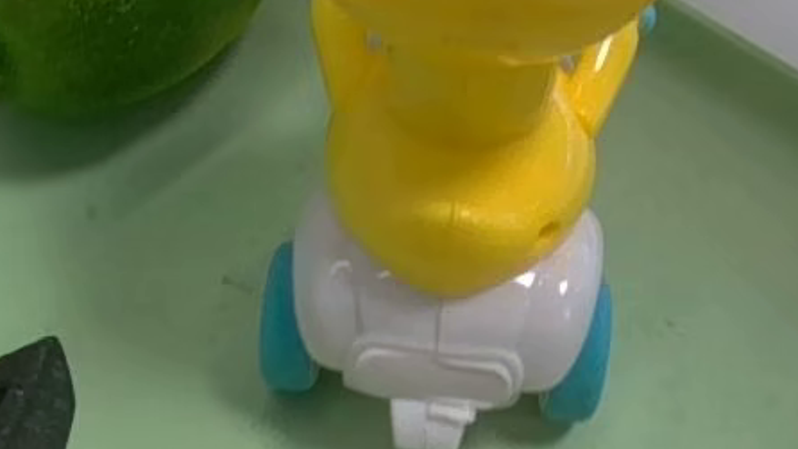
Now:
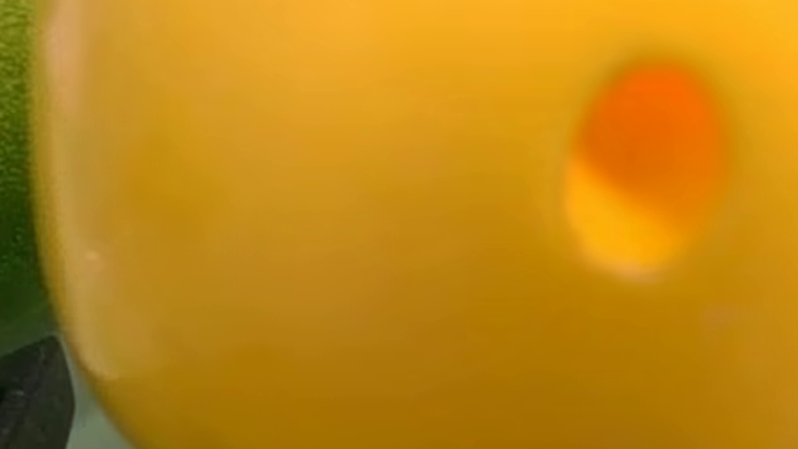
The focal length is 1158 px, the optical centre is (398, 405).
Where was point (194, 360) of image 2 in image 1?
out of view
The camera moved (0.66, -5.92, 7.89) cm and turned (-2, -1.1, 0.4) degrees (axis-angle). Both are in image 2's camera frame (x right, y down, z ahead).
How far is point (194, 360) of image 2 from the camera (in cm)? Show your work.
In image 1: out of view, so can't triangulate
Estimated depth ≈ 5.1 cm
